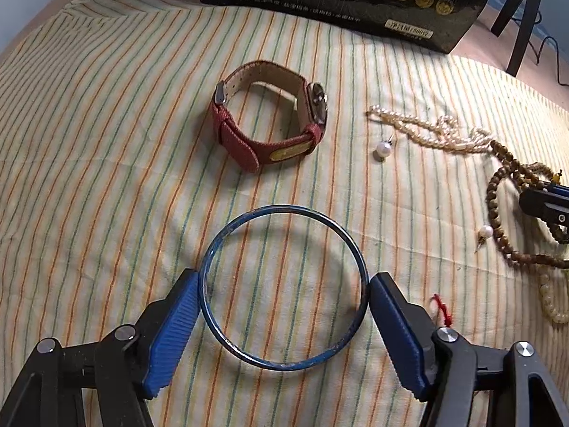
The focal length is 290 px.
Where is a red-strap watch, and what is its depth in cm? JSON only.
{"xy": [253, 154], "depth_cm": 13.0}
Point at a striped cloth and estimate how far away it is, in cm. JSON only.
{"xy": [89, 182], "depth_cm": 12.7}
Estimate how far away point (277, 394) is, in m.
0.105
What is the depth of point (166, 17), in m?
0.181
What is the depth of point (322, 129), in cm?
13.9
